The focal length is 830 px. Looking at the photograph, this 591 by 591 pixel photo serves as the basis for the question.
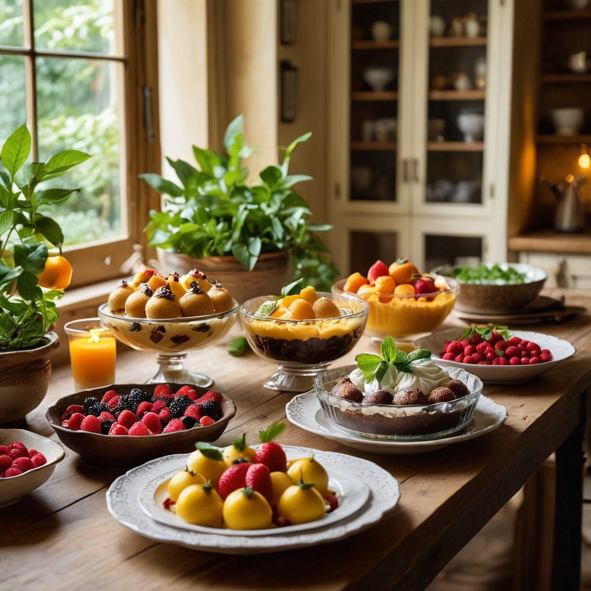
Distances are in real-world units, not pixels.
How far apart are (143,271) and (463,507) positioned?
0.79 meters

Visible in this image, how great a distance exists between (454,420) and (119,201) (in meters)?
1.58

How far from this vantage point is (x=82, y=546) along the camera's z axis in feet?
3.14

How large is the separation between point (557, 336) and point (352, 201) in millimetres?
1798

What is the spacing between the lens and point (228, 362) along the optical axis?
1.82 metres

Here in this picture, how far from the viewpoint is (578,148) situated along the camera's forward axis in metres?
3.94

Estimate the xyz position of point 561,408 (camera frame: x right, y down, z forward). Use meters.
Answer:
(0.50, 0.21, 1.57)

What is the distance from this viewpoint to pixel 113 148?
8.18 ft

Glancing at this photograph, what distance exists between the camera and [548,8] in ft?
12.8

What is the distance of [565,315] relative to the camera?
213 cm

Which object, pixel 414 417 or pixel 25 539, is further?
pixel 414 417

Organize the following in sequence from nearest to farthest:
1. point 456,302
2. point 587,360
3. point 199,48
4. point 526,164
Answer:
point 587,360, point 456,302, point 199,48, point 526,164

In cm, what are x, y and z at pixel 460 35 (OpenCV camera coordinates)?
(69, -109, 347)

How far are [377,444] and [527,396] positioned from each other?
18.3 inches

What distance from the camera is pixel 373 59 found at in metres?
3.55

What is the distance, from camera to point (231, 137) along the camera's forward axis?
221 centimetres

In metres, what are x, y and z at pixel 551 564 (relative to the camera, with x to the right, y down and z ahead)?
(0.69, 0.72, 2.22)

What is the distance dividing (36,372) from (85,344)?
0.23 meters

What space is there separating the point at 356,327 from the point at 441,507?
1.76 ft

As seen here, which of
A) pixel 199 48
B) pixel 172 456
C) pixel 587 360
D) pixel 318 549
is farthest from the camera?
pixel 199 48

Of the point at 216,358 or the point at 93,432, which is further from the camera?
the point at 216,358

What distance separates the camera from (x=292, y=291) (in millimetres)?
1621
